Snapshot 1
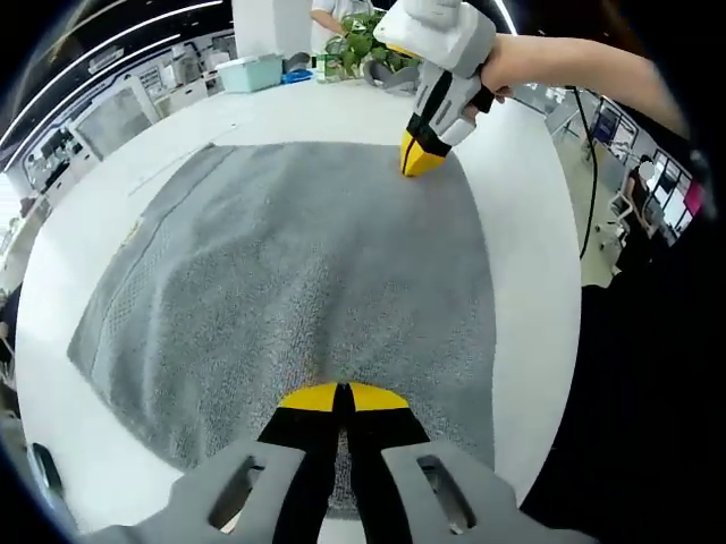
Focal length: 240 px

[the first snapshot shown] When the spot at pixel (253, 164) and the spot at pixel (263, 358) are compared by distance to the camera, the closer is the spot at pixel (263, 358).
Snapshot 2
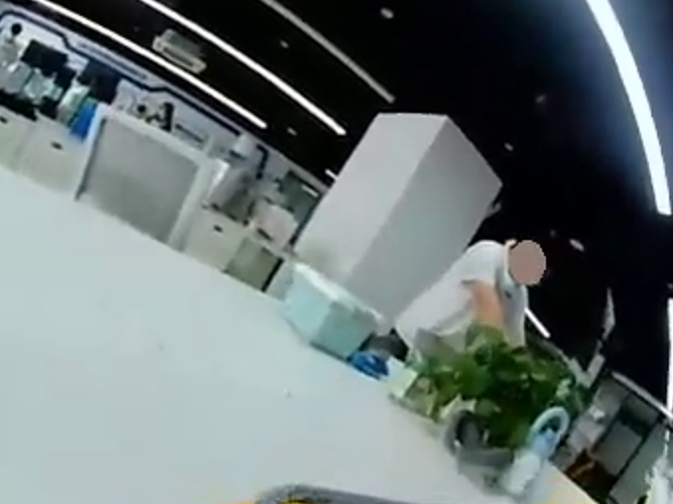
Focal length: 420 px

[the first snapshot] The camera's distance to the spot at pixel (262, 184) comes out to 8.6in.
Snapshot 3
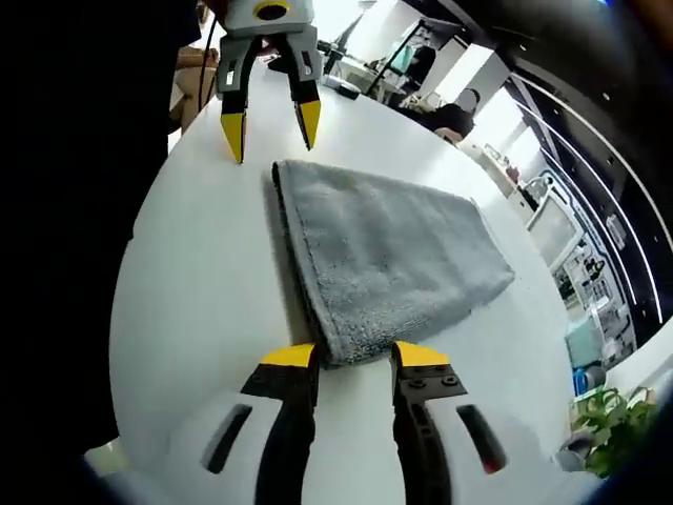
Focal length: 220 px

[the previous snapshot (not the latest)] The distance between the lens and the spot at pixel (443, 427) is 32.7in.
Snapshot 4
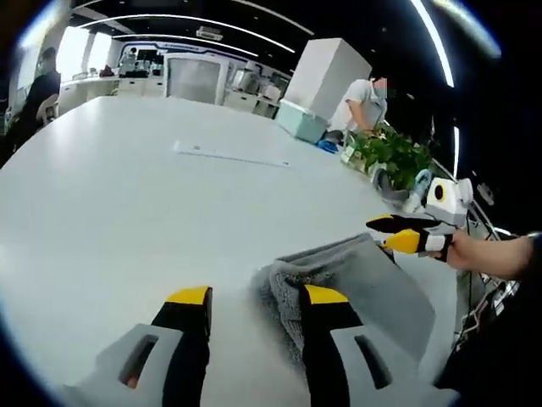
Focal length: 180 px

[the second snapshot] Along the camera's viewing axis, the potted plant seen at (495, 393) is 31.8in out.
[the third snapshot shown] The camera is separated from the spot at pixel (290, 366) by 3.2in.
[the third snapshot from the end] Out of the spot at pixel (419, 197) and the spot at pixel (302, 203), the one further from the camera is the spot at pixel (302, 203).
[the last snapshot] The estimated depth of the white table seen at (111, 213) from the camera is 5.4in.
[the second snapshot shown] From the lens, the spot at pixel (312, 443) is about 18.1in away.
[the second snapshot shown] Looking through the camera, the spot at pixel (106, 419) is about 10.7in away.
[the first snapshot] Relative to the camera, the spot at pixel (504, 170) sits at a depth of 10.8in.
